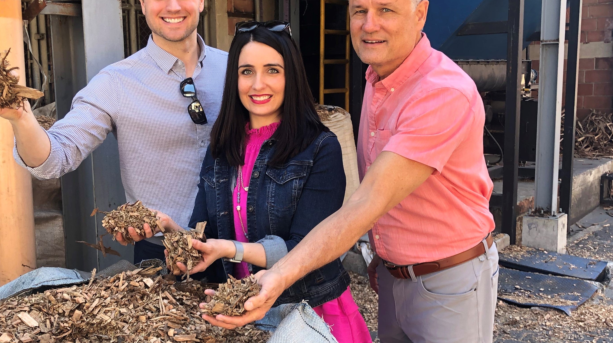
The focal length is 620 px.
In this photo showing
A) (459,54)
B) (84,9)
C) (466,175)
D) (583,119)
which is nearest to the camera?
(466,175)

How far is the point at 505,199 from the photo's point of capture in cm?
636

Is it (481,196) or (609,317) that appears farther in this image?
(609,317)

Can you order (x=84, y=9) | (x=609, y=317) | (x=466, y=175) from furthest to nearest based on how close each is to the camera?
1. (x=609, y=317)
2. (x=84, y=9)
3. (x=466, y=175)

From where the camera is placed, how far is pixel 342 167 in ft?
7.18

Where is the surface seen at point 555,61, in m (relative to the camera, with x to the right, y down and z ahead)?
(2.45, -1.09, 6.39)

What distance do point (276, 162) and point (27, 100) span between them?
87 centimetres

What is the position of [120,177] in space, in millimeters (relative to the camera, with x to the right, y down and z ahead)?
(-971, 30, 3183)

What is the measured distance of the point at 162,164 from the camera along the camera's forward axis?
8.36 feet

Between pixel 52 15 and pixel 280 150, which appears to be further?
pixel 52 15

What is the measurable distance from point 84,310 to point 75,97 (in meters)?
1.00

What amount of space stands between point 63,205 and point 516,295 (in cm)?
369

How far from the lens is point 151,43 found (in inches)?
104

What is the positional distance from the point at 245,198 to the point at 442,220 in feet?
2.31

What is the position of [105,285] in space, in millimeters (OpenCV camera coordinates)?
(-651, 370, 1960)

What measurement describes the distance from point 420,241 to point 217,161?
788mm

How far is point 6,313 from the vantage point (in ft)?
6.08

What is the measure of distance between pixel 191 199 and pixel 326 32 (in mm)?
5476

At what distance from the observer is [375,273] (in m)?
2.65

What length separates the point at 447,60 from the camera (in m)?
2.29

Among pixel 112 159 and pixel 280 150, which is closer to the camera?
pixel 280 150

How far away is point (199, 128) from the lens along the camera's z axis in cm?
257

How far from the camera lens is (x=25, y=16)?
3.11m
